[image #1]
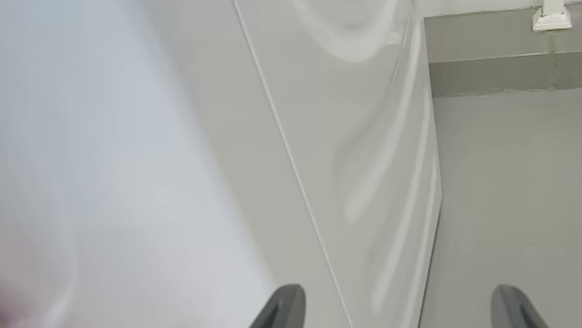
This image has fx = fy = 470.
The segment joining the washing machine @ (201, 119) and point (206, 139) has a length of 0.3 inches.
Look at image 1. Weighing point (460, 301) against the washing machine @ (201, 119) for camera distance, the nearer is the washing machine @ (201, 119).
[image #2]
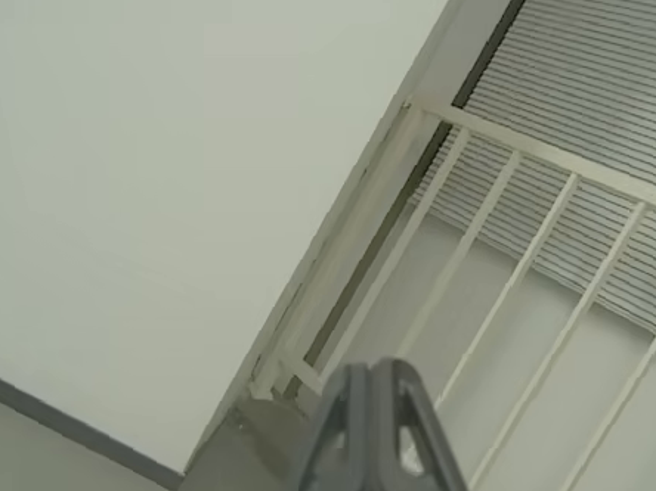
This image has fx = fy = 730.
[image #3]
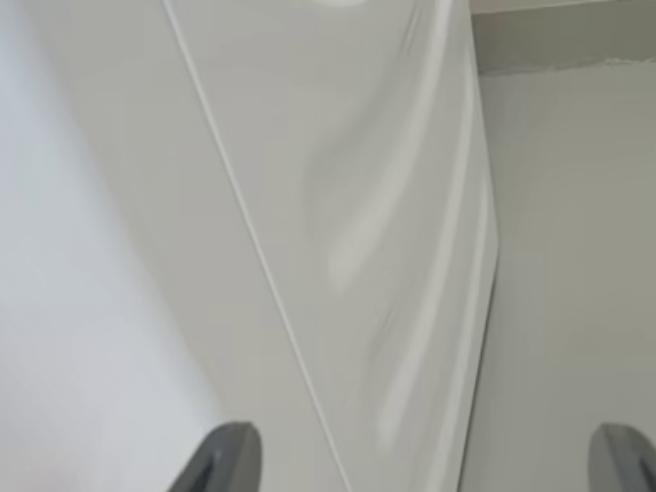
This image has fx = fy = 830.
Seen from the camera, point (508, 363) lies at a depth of 23.2 inches.
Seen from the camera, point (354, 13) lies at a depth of 12.9 inches.
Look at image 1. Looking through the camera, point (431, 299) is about 20.5 inches away.
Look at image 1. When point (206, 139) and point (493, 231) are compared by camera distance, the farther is point (493, 231).
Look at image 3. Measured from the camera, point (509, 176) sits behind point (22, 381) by 21.8 inches.
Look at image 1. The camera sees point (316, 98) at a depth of 10.0 inches.
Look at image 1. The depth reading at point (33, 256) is 11.4 inches.
